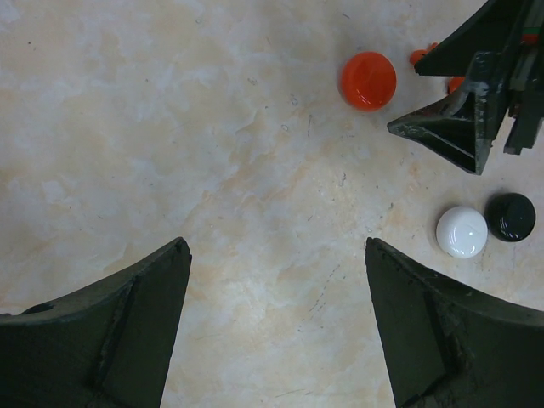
Is pixel (495, 68) in front of pixel (335, 248), as seen from the camera?
A: No
B: Yes
B
Give an estimate of the distance between pixel (121, 143) and pixel (252, 349).
A: 9cm
B: 4cm
C: 20cm
D: 2cm
C
Pixel (389, 45) vs pixel (121, 143), which is nearer the lens?
A: pixel (121, 143)
B: pixel (389, 45)
A
What distance is pixel (252, 349) from the camera at?
A: 13cm
B: 28cm
C: 60cm
B
What's the as-the-crow-flies distance from pixel (389, 45) to pixel (495, 68)?
A: 17cm
B: 9cm
A
What depth does the camera see pixel (261, 302) at?
A: 43cm
B: 28cm
B
depth of pixel (218, 102)
A: 7cm
B: 14cm
C: 27cm
C
